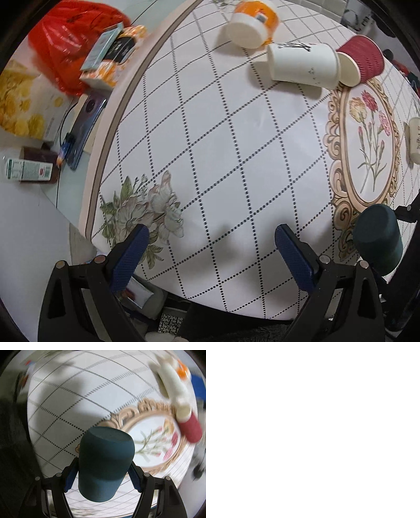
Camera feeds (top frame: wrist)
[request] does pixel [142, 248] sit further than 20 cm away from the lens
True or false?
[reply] False
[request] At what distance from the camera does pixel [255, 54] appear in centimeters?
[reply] 18.8 cm
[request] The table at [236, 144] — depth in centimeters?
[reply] 19.1 cm
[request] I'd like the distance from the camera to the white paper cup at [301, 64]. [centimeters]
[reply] 13.2 cm
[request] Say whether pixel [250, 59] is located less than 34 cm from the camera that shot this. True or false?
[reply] True
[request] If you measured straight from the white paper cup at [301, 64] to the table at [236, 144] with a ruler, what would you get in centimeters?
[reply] 13.4 cm
